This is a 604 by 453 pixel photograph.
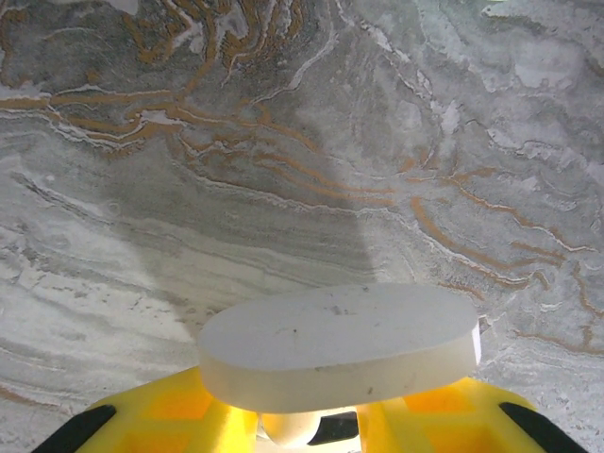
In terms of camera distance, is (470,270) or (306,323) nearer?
(306,323)

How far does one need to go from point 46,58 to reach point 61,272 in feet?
0.182

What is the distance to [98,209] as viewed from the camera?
0.099 meters

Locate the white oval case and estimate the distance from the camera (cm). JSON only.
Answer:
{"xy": [340, 344], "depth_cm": 6.5}

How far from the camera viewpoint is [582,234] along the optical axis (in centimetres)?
12.7

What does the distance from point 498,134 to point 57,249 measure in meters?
0.135

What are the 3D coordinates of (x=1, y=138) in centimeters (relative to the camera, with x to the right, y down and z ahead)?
(-7.7, -2.3, 9.3)

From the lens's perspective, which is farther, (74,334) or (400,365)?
(74,334)

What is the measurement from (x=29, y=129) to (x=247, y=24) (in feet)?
0.207

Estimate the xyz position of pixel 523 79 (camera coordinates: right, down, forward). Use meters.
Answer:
(0.069, -0.046, 0.115)

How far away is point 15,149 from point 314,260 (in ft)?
0.278

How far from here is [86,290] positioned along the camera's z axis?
0.101 metres

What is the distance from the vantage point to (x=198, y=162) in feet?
0.334

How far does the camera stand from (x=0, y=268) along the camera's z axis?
0.318 ft

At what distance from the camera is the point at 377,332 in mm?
69

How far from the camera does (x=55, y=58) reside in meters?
0.092

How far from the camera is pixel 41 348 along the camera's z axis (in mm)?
102

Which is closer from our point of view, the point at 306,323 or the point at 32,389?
the point at 306,323
